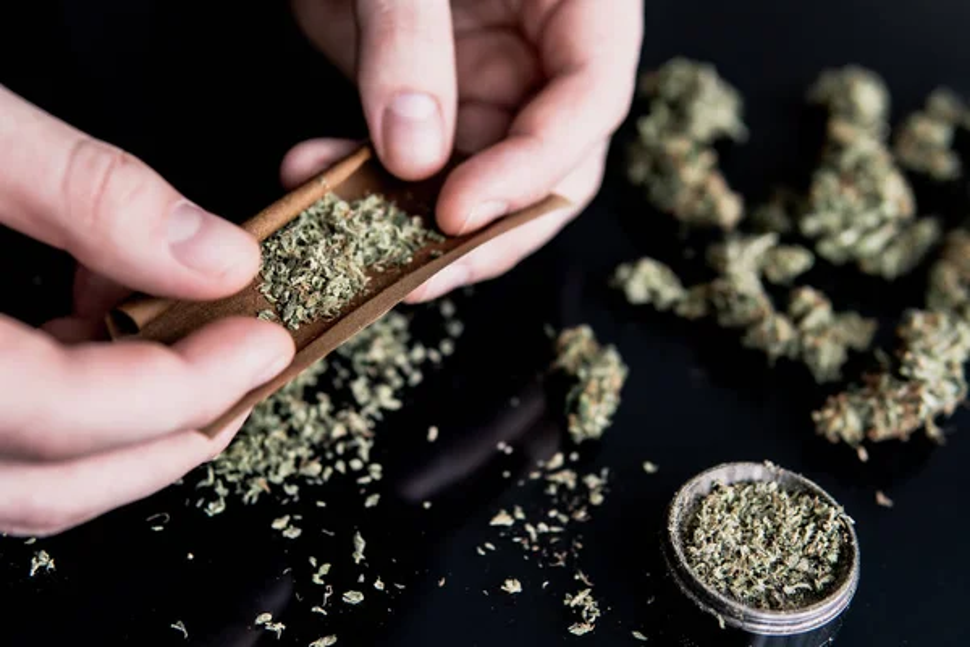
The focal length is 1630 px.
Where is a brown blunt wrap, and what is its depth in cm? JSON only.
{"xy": [356, 312], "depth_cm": 31.5}
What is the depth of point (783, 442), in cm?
35.2
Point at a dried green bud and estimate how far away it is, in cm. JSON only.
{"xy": [589, 382], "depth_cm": 35.5}
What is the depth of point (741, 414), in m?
0.358
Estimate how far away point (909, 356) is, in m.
0.351
